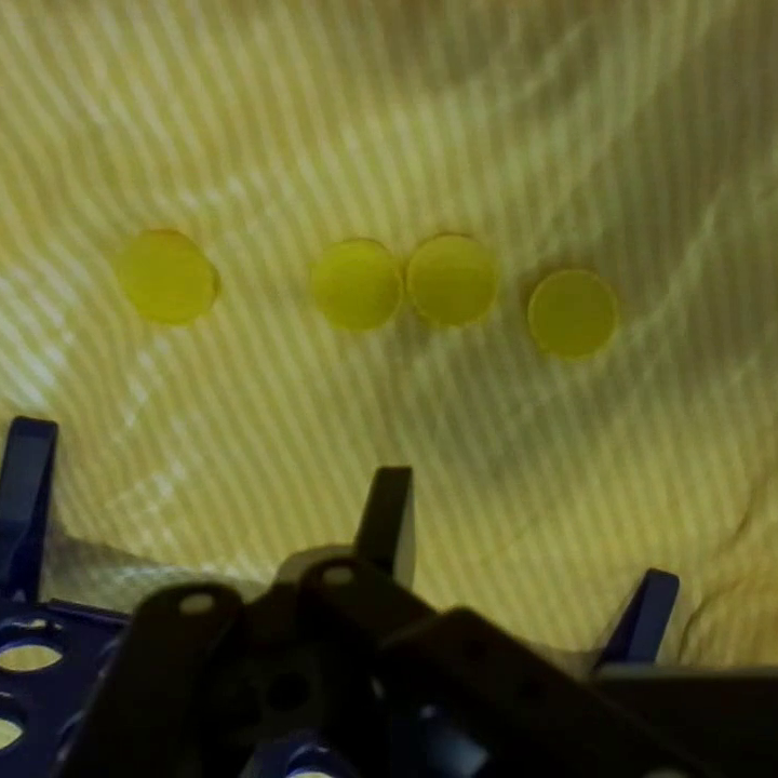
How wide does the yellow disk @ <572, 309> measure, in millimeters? 31 mm
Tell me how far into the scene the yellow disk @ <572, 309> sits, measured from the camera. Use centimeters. 27.9 cm
